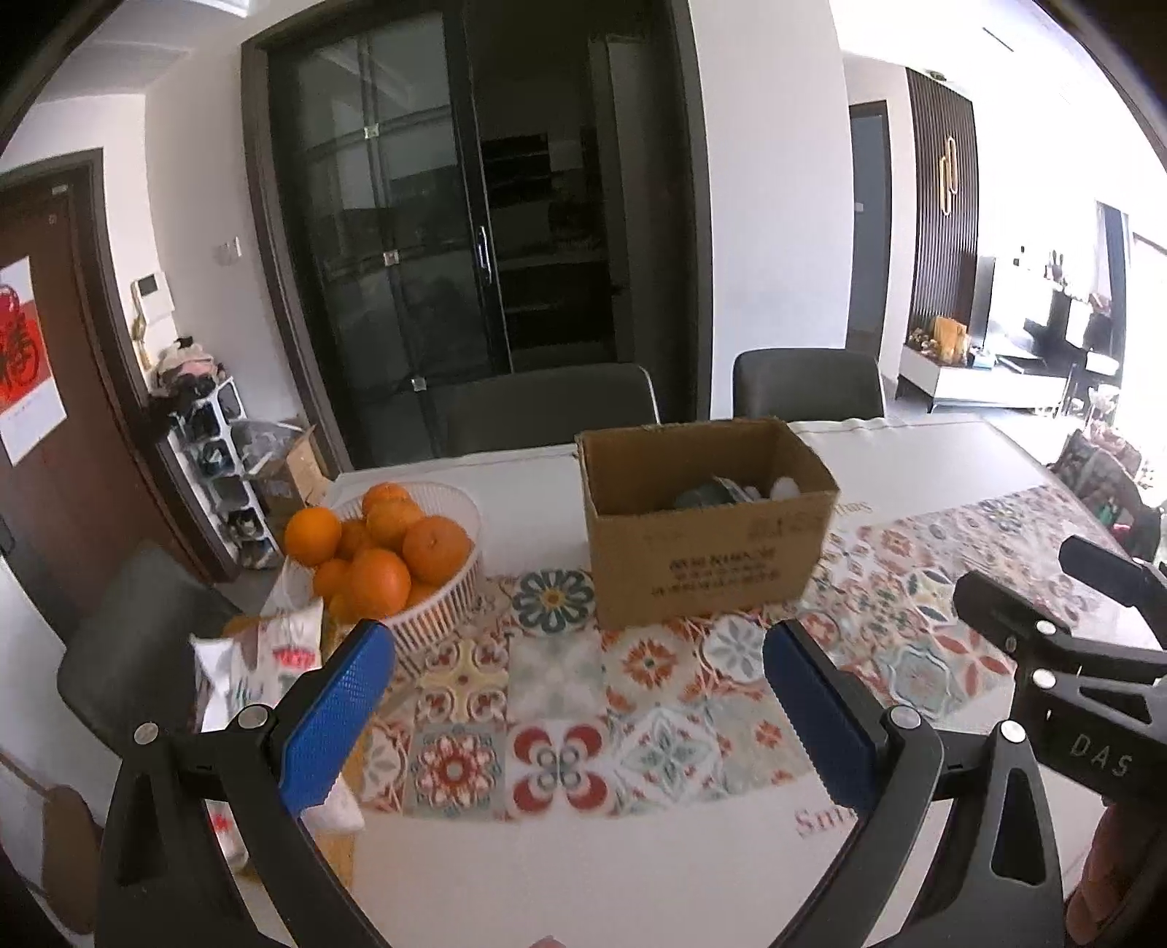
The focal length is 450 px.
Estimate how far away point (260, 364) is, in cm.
137.8
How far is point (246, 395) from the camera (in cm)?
143.3
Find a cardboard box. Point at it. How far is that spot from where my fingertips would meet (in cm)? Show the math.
Where the fingertips would meet: at (577, 612), depth ~ 13.1 cm
Cardboard box: at (662, 561), depth ~ 38.9 cm
Ahead = object depth - fingertip depth = 38.9 - 13.1 = 25.8 cm
Right of the fingertips ~ 7.5 cm
Down from the fingertips ~ 2.3 cm
Total distance = sqrt(ahead**2 + right**2 + down**2) = sqrt(25.8**2 + 7.5**2 + 2.3**2) = 27.0 cm
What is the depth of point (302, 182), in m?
1.09
